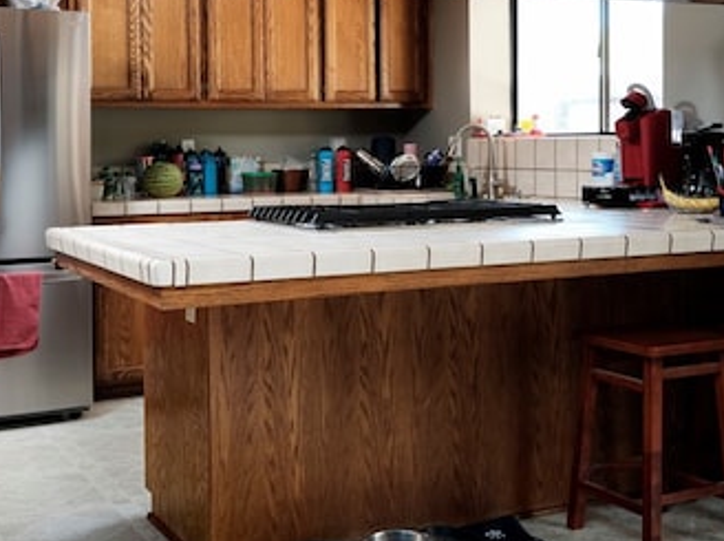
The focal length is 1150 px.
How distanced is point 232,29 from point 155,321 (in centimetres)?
265

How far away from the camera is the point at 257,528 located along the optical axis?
10.3 feet

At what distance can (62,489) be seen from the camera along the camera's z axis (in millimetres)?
3862

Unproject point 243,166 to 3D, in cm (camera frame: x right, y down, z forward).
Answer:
(-61, -54, 593)

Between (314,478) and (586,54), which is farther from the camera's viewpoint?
(586,54)

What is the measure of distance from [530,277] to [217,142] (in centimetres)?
331

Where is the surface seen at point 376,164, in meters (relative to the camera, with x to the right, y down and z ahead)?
(0.07, -0.55, 5.89)

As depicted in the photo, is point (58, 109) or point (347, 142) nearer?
point (58, 109)

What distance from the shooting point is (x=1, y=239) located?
469 cm

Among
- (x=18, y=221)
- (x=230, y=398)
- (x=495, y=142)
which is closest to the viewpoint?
(x=230, y=398)

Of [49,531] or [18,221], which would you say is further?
[18,221]

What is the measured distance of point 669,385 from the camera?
3.84 metres

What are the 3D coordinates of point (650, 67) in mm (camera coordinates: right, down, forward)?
(1254, -887, 5020)

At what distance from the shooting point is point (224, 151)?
19.6ft

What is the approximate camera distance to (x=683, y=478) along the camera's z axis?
3.81 meters

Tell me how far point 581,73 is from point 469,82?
0.62 metres

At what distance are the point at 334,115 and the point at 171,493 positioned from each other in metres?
3.34

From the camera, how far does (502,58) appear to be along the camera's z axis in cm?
578

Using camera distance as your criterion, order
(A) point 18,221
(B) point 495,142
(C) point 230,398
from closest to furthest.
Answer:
(C) point 230,398, (A) point 18,221, (B) point 495,142

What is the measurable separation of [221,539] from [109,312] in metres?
2.26

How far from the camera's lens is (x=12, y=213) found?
4.69 m

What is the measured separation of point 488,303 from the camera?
3443 mm

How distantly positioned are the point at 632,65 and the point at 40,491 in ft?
10.1
